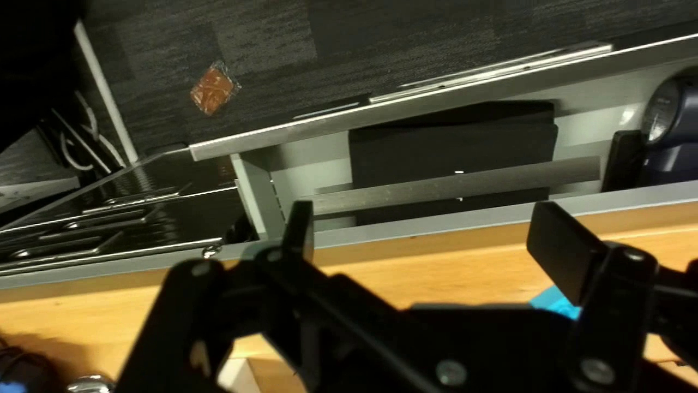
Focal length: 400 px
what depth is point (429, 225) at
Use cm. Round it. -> 37
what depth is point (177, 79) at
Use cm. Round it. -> 136
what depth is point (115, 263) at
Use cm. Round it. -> 46
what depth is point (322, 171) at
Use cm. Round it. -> 47
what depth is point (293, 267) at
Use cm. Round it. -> 11
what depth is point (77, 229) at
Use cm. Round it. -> 64
